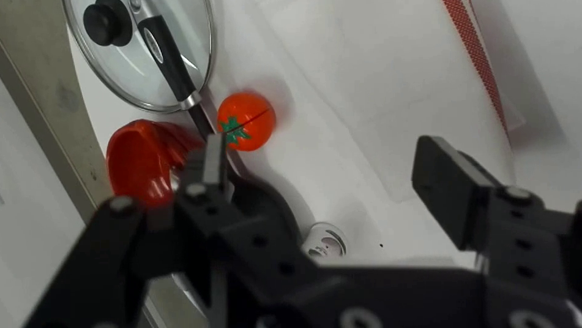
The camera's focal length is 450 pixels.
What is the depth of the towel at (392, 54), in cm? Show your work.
True size ≈ 13.5 cm
Endpoints: (311, 85), (477, 23)
Size in pixels = sqrt((477 - 311)^2 + (85 - 23)^2) = 177 px
Depth = focal length * true size / size in pixels = 450 * 13.5 / 177 = 34.3 cm
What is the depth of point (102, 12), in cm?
46.4
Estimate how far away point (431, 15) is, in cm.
31.4
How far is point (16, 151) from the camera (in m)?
2.266
